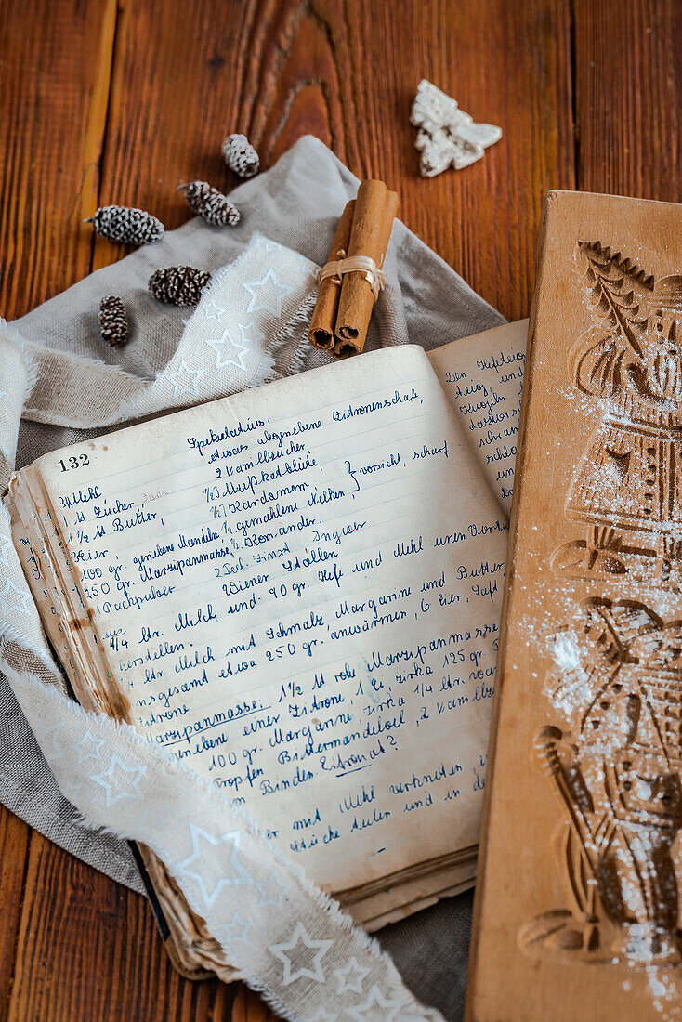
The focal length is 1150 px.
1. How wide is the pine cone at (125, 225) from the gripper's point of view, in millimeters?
Somewhere near 15 millimeters.
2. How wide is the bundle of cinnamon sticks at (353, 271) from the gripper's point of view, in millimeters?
Somewhere near 22 millimeters.
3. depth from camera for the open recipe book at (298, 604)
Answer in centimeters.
41.6 centimeters, roughly.
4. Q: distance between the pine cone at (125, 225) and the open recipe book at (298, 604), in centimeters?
Best guess: 17.8 centimeters.
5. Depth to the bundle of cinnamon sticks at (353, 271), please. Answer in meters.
About 0.451 meters.
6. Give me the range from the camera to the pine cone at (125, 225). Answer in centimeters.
It's about 47.4 centimeters away.
